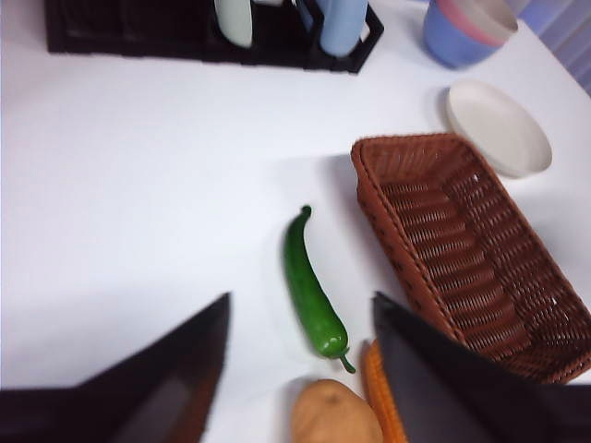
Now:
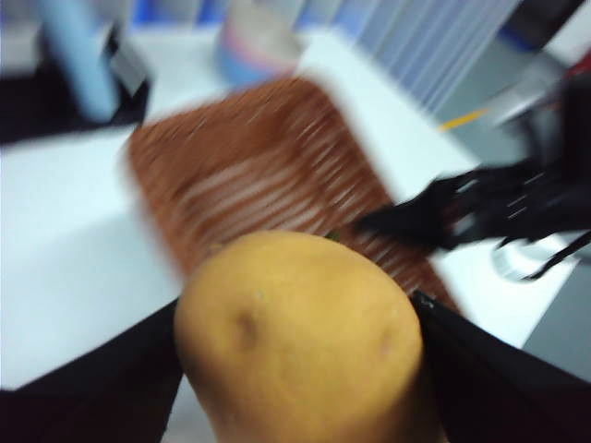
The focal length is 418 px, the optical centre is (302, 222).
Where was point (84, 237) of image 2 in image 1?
[306, 157]
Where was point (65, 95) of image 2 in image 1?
[300, 30]
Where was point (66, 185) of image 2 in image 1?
[294, 109]
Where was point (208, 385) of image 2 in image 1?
on the gripper
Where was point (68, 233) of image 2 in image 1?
[294, 151]
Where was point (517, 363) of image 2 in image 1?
on the gripper
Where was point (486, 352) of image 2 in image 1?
on the gripper
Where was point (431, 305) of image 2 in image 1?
on the gripper
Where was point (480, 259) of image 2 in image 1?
out of view
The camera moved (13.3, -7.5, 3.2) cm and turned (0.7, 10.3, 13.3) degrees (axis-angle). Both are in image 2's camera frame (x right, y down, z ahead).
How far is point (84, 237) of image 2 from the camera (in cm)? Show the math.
Same point in image 1: (306, 157)
Lens distortion: small
Without the rotation = (306, 157) rotated by (-0.7, -10.3, -13.3) degrees = (216, 171)
Parallax in x = 216 - 84 = 132 px
Pixels from centre = 216 - 302 = -86 px
Depth = (focal length × move right - pixels from centre × move ahead) / parallax = (418 × 13.3 - (-86) × 3.2) / 132 = (5559.4 - (-275.2)) / 132 = 5834.6 / 132 = 44.2 cm
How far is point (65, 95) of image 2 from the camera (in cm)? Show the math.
Same point in image 1: (300, 30)
Lens distortion: small
Without the rotation = (300, 30) rotated by (-0.7, -10.3, -13.3) degrees = (180, 46)
Parallax in x = 180 - 65 = 115 px
Pixels from centre = 180 - 302 = -122 px
Depth = (focal length × move right - pixels from centre × move ahead) / parallax = (418 × 13.3 - (-122) × 3.2) / 115 = (5559.4 - (-390.4)) / 115 = 5949.8 / 115 = 51.7 cm
